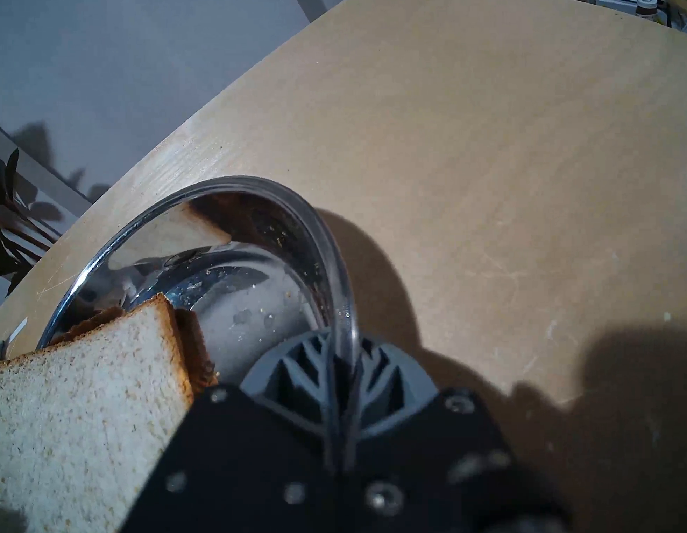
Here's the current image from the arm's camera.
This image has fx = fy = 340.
Tell me the distance from the viewpoint to pixel column 66, row 253. Answer: 0.31m.
What distance separates pixel column 427, row 105 from the camera? Answer: 0.18m.
Is it more than 0.84m from the camera to pixel column 23, row 179? Yes or no? Answer: Yes.
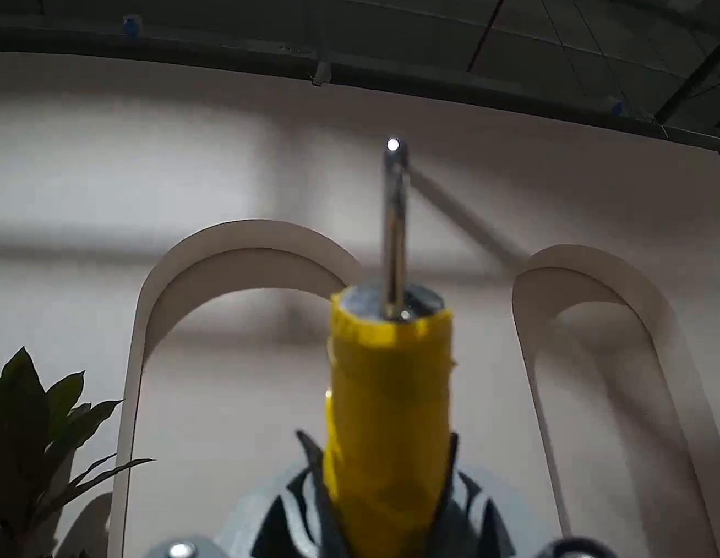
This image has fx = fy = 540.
Tell me the distance from the viewpoint to pixel column 326, row 289. Answer: 2.04m.
What distance separates pixel column 211, row 102 from the camera? Answer: 2.18m.
Is it more than 0.88m from the camera to pixel column 93, row 178? Yes or no? Answer: Yes.
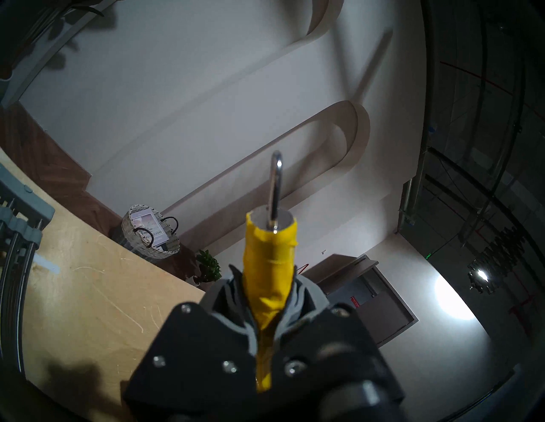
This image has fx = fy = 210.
Tell me the distance from the viewpoint to the wicker basket at pixel column 150, row 235. Answer: 1.14m.
What distance separates pixel column 217, row 145 from the camera? Answer: 1.44m.
Is it more than 8m from the camera to pixel column 450, row 255? Yes or no? Answer: No.
